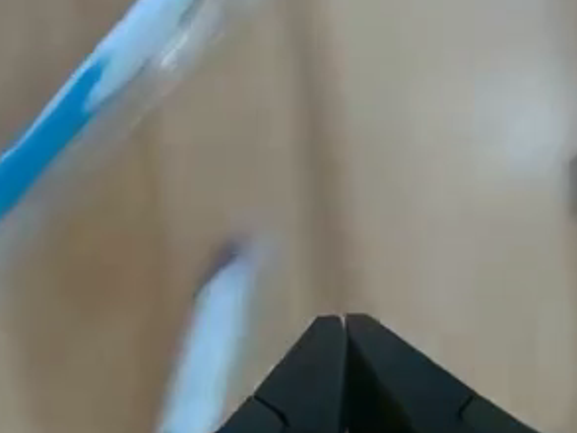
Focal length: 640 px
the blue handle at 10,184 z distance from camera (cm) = 16.6
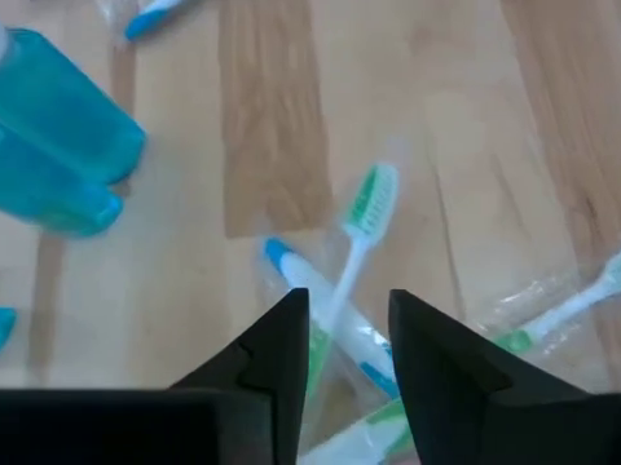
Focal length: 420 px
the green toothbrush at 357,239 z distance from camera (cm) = 16.5
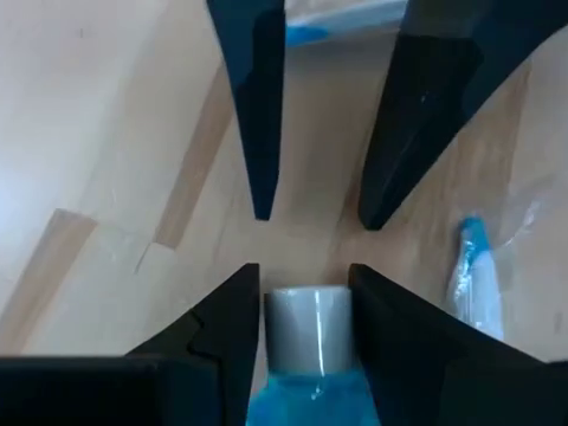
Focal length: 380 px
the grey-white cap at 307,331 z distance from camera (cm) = 8.7
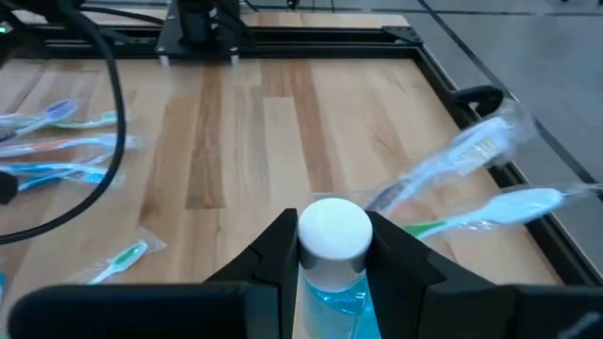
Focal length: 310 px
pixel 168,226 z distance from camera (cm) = 29.7
